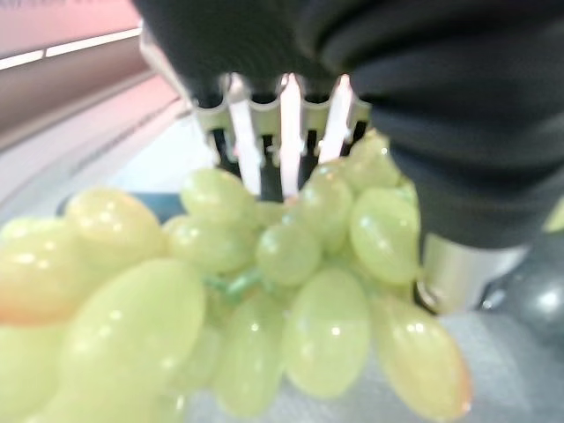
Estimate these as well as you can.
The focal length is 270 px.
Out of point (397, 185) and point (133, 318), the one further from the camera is point (397, 185).
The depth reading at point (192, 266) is 95 mm.
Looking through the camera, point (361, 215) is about 104 mm away.
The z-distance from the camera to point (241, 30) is 65 mm.
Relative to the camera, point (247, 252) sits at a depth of 106 mm.
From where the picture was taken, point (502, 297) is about 118 mm away.
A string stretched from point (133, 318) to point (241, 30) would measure 76 mm.
